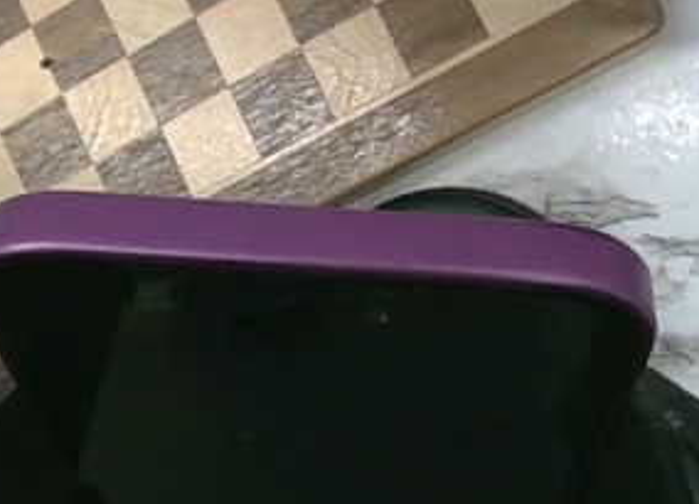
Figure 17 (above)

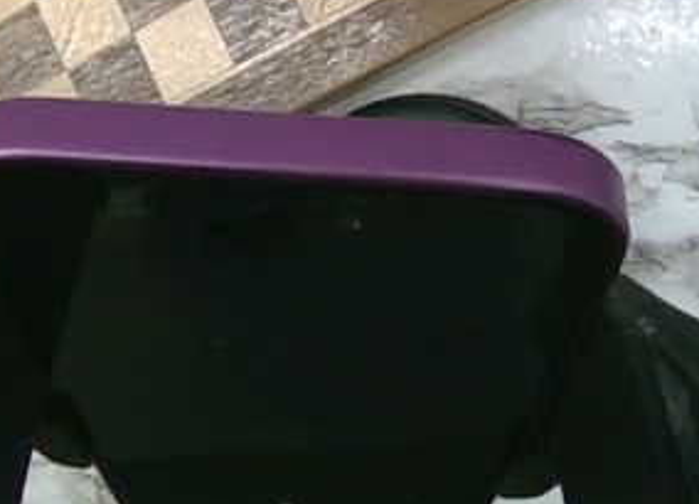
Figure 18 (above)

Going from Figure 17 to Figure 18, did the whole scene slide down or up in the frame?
up
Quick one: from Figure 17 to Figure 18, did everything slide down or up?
up
